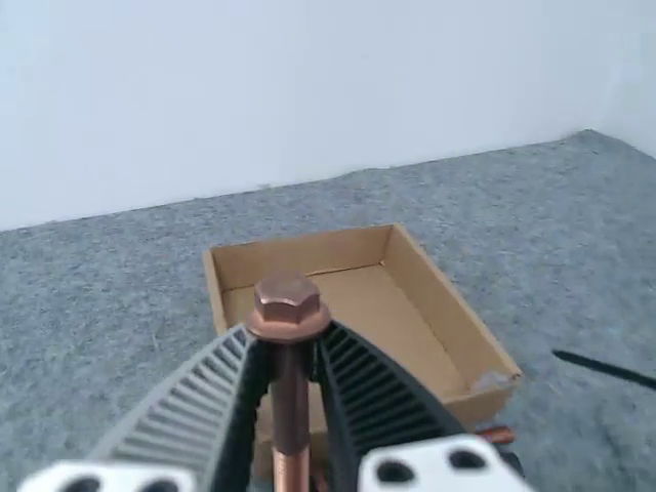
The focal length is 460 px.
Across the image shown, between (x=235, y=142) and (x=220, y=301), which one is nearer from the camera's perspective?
(x=220, y=301)

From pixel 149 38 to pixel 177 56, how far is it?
2.4 centimetres

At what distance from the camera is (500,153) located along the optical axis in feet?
1.932

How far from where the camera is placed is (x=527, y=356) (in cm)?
32.4

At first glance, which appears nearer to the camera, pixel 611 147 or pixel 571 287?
pixel 571 287

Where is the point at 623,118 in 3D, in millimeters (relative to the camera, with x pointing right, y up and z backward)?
(409, 176, -637)

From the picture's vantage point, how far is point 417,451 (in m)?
0.072

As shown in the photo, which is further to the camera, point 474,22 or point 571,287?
point 474,22

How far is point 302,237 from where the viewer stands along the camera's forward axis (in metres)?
0.340

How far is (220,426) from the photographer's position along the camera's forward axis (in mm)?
81

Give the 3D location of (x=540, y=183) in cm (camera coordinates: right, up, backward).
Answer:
(24.6, 7.2, -53.2)

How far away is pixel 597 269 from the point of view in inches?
16.26

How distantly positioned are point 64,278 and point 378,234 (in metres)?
0.237

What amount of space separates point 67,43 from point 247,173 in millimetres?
181

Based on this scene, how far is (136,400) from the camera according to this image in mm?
269

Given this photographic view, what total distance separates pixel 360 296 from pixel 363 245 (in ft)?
0.137

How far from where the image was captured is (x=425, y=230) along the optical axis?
1.433ft

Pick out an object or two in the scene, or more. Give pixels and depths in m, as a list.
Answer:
- copper bolt [290, 308]: 0.105 m
